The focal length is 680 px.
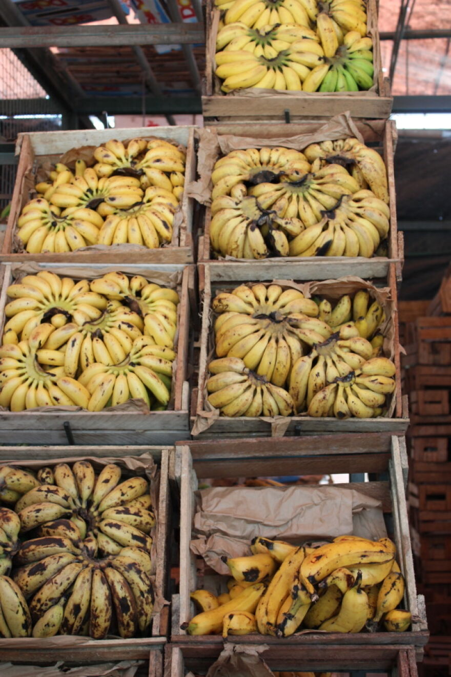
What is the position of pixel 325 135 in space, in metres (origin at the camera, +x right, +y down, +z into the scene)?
(0.58, -1.18, 3.94)

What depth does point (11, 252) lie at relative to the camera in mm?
3789

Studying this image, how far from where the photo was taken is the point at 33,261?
3.70m

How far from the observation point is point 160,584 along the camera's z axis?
8.64 ft

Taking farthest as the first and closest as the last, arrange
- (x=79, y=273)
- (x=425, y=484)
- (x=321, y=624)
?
(x=425, y=484)
(x=79, y=273)
(x=321, y=624)

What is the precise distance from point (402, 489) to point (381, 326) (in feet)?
3.08

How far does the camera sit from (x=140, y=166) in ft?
13.2

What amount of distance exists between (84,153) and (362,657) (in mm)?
3195

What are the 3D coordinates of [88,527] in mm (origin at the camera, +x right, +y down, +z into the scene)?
(-570, 790, 2820)

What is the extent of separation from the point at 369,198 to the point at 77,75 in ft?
11.6

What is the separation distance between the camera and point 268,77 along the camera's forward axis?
4.10 metres

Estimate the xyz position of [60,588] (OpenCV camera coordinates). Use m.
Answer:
(-0.61, 0.93, 2.51)

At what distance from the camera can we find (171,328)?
11.4 ft

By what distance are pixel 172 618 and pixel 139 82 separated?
16.3 ft

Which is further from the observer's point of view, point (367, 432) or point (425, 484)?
point (425, 484)

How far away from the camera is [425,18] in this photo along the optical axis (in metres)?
5.74

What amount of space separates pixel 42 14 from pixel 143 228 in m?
2.81

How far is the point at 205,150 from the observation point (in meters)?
3.99

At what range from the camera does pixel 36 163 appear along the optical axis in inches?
168

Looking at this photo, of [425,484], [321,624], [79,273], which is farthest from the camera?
[425,484]

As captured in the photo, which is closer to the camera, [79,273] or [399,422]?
[399,422]

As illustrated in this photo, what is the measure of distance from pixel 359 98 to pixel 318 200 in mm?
736
